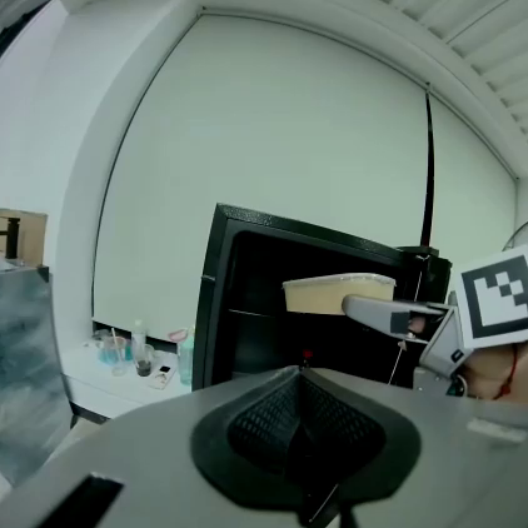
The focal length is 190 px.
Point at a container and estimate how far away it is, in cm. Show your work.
Position in the image: (319, 295)
Edges: (337, 274), (342, 314)
Size in the image = √((342 - 337)² + (314 - 274)²) = 40 px
Actual size ≈ 5.2 cm
Depth = focal length × actual size / size in the image = 190 × 5.2 / 40 = 24.7 cm
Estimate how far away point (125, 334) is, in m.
0.73
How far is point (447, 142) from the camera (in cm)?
100.9
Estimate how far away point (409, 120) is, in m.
0.93
